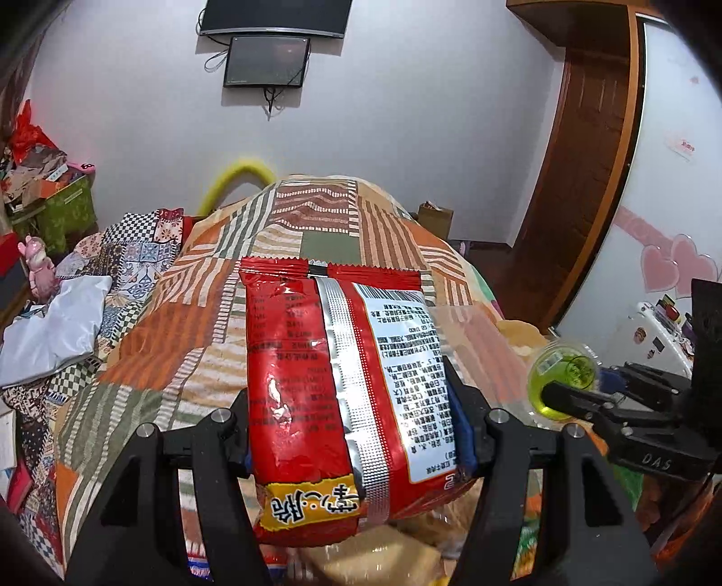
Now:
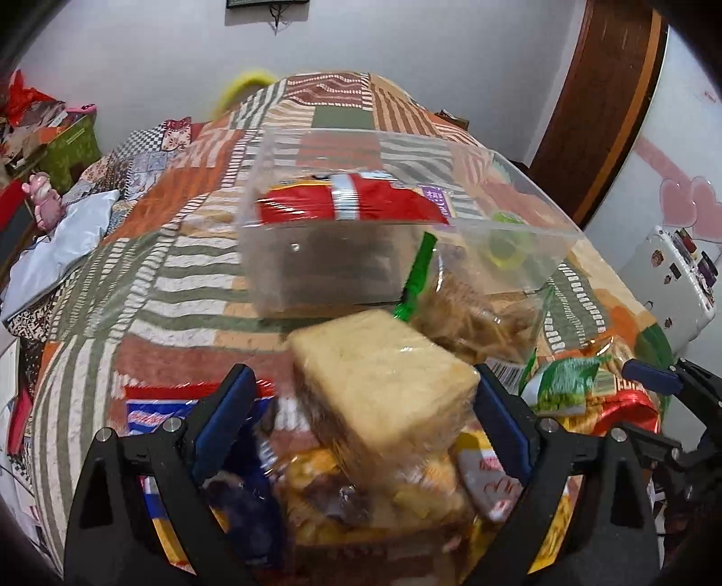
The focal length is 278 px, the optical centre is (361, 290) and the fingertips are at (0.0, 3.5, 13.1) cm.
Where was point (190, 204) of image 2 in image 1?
[187, 362]
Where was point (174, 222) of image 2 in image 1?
[175, 386]
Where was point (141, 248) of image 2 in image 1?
[147, 409]
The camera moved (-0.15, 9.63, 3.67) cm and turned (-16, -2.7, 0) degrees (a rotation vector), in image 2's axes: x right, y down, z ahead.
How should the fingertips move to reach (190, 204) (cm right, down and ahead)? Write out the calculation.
In image 1: (187, 362)
Lens distortion: too large to triangulate
Estimated depth ≈ 24.5 cm
Right of the camera ≈ -18.3 cm
Down from the camera ≈ -9.2 cm
From the fingertips = (right, down, depth) − fingertips = (-18.3, -9.2, 24.5) − (0.0, 3.5, 13.1) = (-18.3, -12.7, 11.4) cm
Between the fingers? no
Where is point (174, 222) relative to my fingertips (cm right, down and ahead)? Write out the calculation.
In image 1: (175, 386)
Lens distortion: too large to triangulate
Estimated depth ≈ 21.4 cm
Right of the camera ≈ -17.7 cm
Down from the camera ≈ -6.5 cm
From the fingertips = (right, down, depth) − fingertips = (-17.7, -6.5, 21.4) − (0.0, 3.5, 13.1) = (-17.7, -10.0, 8.3) cm
Between the fingers? no
